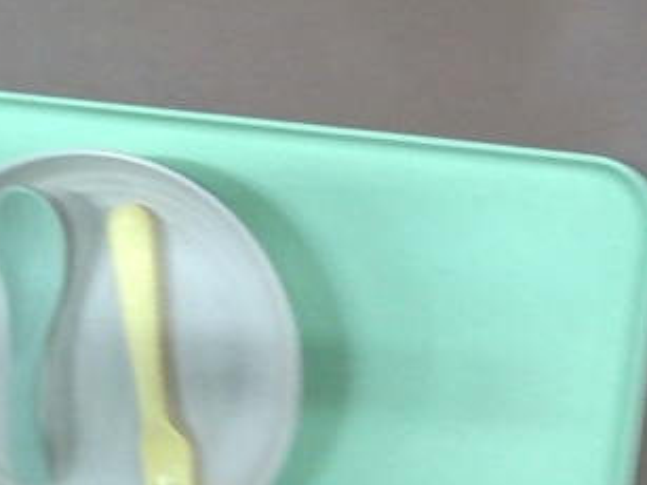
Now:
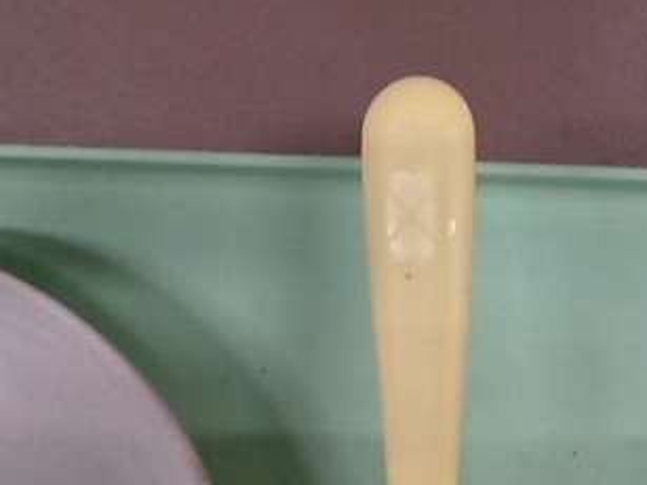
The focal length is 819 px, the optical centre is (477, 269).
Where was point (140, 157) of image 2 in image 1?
[264, 122]
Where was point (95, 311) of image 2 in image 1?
[229, 209]
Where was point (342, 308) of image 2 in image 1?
[369, 218]
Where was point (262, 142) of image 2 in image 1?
[331, 119]
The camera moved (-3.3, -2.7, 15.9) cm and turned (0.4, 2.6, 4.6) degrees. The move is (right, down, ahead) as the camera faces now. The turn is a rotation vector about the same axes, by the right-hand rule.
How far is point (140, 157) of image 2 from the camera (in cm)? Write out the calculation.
Same point in image 1: (264, 122)
Lens distortion: small
Corrected for the turn = (264, 122) rotated by (-0.4, -2.6, -4.6) degrees = (213, 145)
Shift in x = 213 − 140 = 73 px
Pixels from centre = 213 − 477 = -264 px
Depth = (focal length × move right − pixels from centre × move ahead) ÷ shift = (819 × (-3.3) − (-264) × 15.9) ÷ 73 = (-2702.7 − (-4197.6)) ÷ 73 = 1494.9 ÷ 73 = 20.5 cm
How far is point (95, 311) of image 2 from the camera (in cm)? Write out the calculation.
Same point in image 1: (229, 209)
Lens distortion: small
Corrected for the turn = (229, 209) rotated by (-0.4, -2.6, -4.6) degrees = (184, 236)
Shift in x = 184 − 95 = 89 px
Pixels from centre = 184 − 477 = -293 px
Depth = (focal length × move right − pixels from centre × move ahead) ÷ shift = (819 × (-3.3) − (-293) × 15.9) ÷ 89 = (-2702.7 − (-4658.7)) ÷ 89 = 1956 ÷ 89 = 22.0 cm
